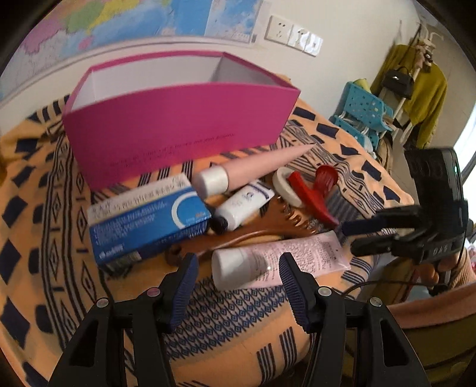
What depth direction, closer to the camera or farther from it, takes the tall magenta box seen at (137, 114) to the white bottle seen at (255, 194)?
Answer: farther
To get the tall magenta box seen at (137, 114) over to the white bottle, would it have to go right or left in the image?
Answer: right
Is the white bottle wider than 1 cm across? (Y/N)
Answer: Y
If someone slid the white bottle over to the tall magenta box seen at (137, 114), would it travel up or down in the frame?
Answer: up
